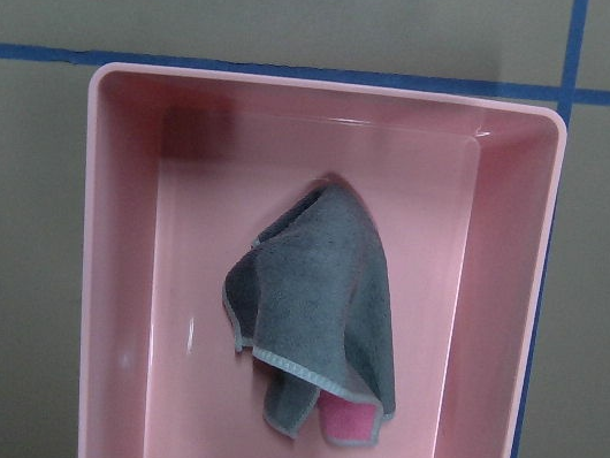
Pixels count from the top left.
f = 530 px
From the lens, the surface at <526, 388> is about 403 mm away.
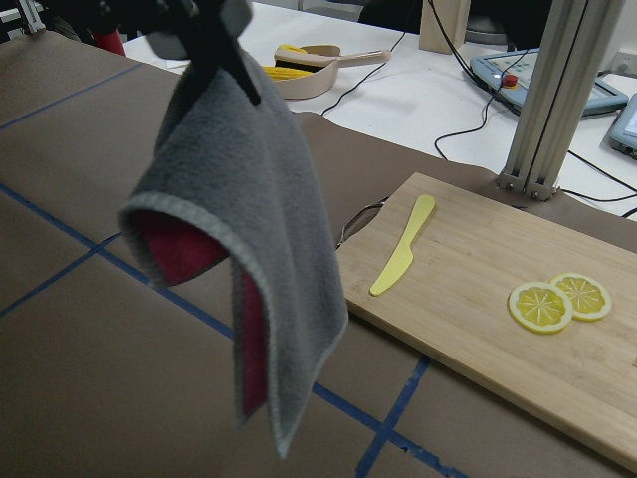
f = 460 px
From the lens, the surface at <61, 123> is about 797 mm away.
